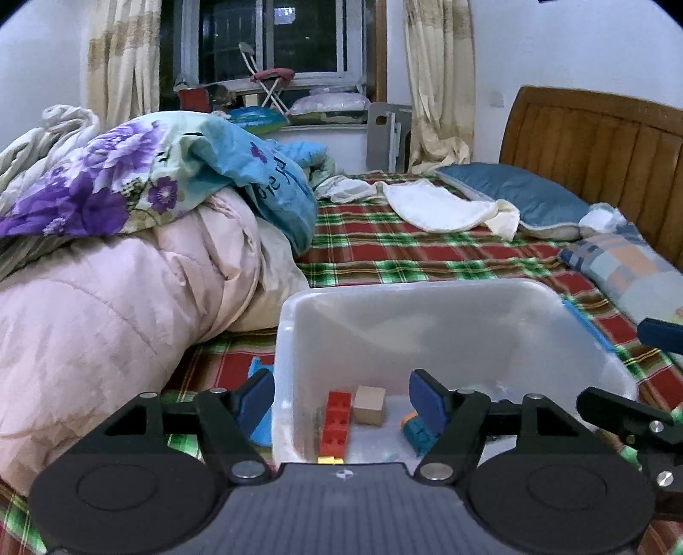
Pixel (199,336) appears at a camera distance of 38.4 cm.
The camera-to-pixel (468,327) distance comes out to 31.3 cm.
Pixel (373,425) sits 31.8 cm from the camera.
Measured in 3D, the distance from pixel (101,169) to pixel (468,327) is 45.2 cm.
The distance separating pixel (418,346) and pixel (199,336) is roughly 27.2 cm.
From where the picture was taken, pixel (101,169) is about 26.7 cm away.
